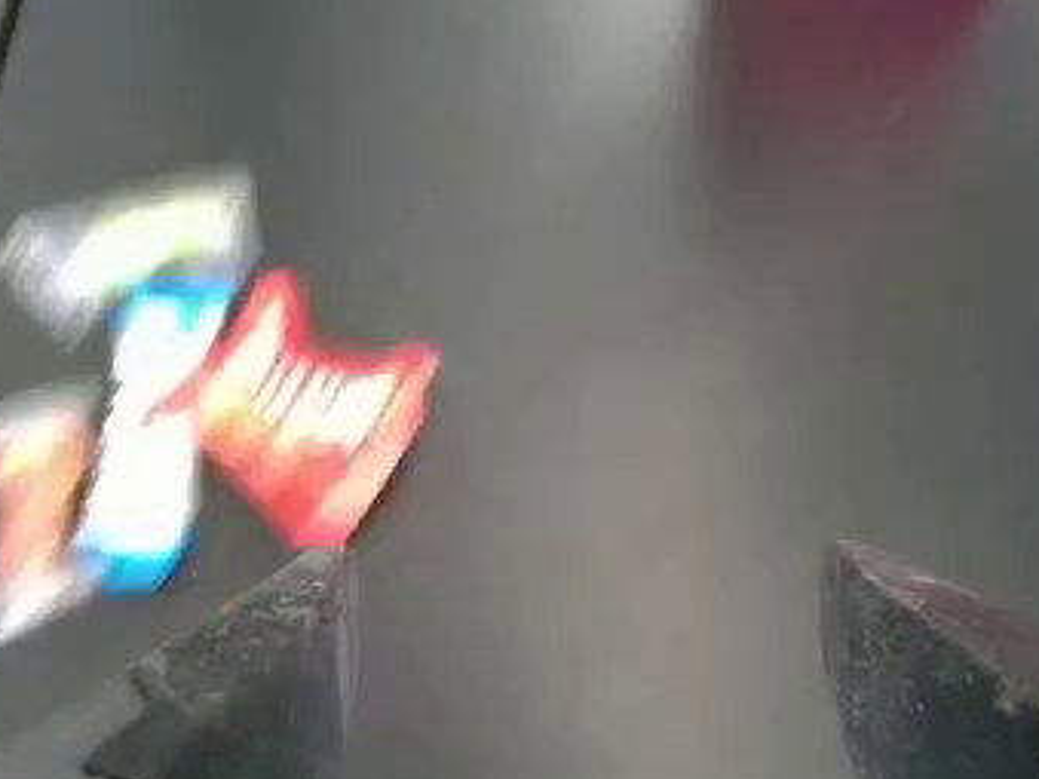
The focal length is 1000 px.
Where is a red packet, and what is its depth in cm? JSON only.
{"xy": [304, 409], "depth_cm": 30.0}
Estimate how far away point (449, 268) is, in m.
0.346
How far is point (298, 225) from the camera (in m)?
0.347
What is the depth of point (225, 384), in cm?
29.7
